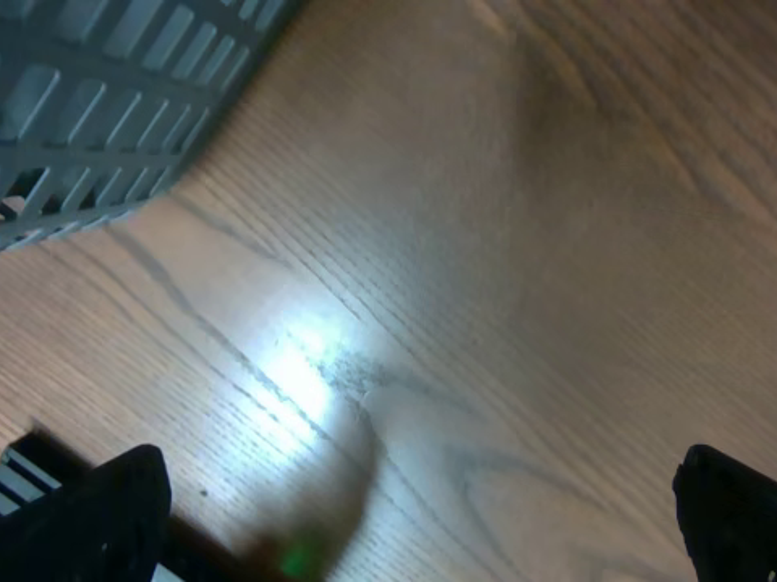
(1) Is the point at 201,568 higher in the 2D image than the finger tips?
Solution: no
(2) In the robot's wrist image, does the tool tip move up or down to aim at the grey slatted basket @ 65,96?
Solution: up
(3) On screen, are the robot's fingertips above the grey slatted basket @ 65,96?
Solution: no
